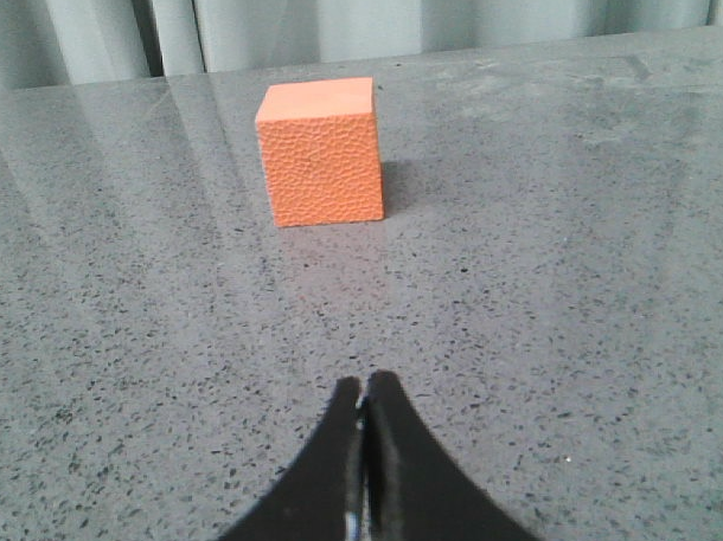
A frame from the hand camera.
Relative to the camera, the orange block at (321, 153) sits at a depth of 29.1 centimeters.
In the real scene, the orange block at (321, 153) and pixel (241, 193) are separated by 8.6 centimeters, point to point.
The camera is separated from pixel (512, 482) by 17.2 centimeters.
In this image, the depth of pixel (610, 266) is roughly 25.7 centimeters.
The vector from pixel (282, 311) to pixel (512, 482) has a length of 12.0 centimeters.
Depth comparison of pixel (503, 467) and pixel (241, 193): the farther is pixel (241, 193).
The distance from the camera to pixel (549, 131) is 39.9 centimeters.
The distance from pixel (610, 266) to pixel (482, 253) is 5.6 centimeters.
